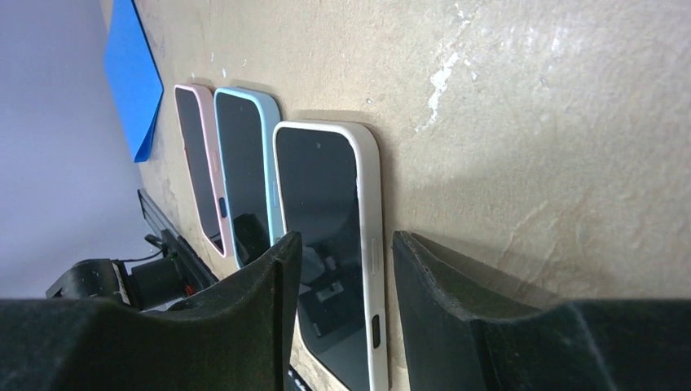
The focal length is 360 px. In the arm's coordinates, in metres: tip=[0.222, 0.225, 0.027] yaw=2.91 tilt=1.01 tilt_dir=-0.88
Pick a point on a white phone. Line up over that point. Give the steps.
White phone: at (326, 228)
Where the gripper would land: (363, 231)
Error right in the image: about -0.027 m
Error up in the image: about -0.008 m
Image right, in the arm's axes = (cos(yaw), sin(yaw)) = (cos(2.91), sin(2.91)) = (-0.973, 0.230)
Image up, in the arm's axes = (-sin(yaw), cos(yaw)) = (-0.230, -0.973)
Move = error right * image right + error up * image up = -0.027 * (-0.973, 0.230) + (-0.008) * (-0.230, -0.973) = (0.028, 0.002) m
Goal = tip + move = (0.222, 0.225) + (0.028, 0.002) = (0.250, 0.227) m
Length of the move = sqrt(0.028^2 + 0.002^2) = 0.028 m
Lined up before the move (within 0.02 m)? 0.028 >= 0.02, so no
